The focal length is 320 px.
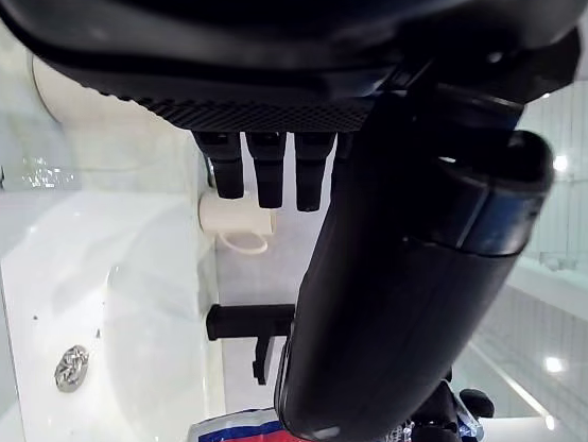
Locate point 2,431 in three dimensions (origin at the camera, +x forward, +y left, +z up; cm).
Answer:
(20.1, 17.7, -12.8)

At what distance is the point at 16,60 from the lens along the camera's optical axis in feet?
0.70

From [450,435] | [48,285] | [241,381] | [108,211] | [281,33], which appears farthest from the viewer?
[241,381]

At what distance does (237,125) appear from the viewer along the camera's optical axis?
7.8 cm

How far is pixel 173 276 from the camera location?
489 mm

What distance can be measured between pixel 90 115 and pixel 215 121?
0.723 ft

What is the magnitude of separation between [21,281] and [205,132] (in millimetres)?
207

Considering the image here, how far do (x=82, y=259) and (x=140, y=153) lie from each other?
4.88 inches

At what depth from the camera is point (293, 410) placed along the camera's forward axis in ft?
0.24

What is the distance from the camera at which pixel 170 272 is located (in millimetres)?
488

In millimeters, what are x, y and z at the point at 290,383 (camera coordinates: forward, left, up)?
(72, 1, -37)

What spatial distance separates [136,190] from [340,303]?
1.107 ft

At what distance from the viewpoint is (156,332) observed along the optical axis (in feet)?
1.61

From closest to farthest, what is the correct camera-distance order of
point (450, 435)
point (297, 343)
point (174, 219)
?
1. point (297, 343)
2. point (450, 435)
3. point (174, 219)

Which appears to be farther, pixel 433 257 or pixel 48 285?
pixel 48 285

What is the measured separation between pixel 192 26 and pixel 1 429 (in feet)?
0.89

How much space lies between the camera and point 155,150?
1.240 feet

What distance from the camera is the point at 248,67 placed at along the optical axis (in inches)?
1.98

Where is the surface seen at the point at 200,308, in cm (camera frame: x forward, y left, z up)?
(50.8, 14.4, -13.7)

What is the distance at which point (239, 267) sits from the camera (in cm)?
59.3

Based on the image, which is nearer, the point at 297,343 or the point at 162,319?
the point at 297,343

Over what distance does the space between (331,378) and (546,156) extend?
2.10 inches

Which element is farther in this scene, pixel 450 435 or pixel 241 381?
pixel 241 381
